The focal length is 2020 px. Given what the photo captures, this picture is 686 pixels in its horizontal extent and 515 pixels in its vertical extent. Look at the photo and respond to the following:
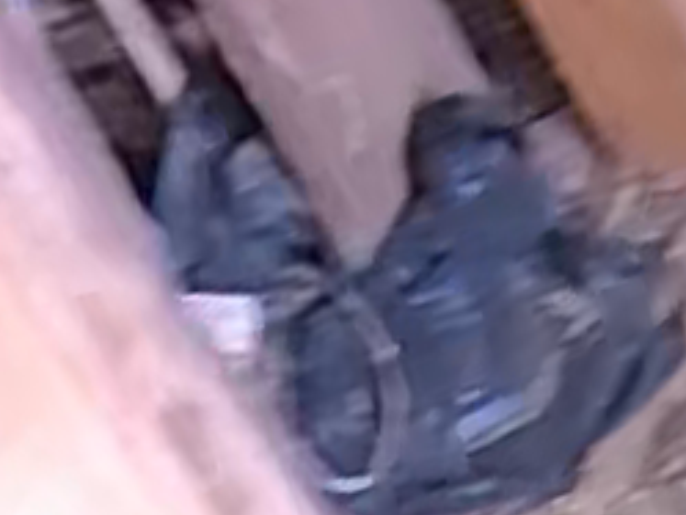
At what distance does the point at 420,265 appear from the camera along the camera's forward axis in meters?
0.813

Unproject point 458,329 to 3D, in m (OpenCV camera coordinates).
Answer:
(0.046, 0.029, 0.810)

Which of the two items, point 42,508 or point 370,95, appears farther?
point 370,95

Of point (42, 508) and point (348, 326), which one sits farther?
point (348, 326)

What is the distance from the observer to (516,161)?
2.657 feet

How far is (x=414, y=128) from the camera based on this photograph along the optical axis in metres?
0.808

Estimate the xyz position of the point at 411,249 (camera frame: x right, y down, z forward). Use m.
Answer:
(0.027, -0.003, 0.806)

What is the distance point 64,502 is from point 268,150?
25.8 cm

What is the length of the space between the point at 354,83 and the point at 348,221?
0.183 feet

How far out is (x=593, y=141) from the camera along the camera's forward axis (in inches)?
36.39

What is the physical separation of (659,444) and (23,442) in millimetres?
297

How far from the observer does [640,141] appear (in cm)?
91.9

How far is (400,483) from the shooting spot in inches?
30.41

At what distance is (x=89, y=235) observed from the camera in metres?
0.607

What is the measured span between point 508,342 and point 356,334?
0.062 m

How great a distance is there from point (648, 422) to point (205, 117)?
0.701 ft

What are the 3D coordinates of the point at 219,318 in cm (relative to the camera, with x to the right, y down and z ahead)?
(-4.8, 2.4, 79.7)

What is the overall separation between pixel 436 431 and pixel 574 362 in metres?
0.062

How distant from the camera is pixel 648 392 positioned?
2.593ft

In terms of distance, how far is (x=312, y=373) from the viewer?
809 mm
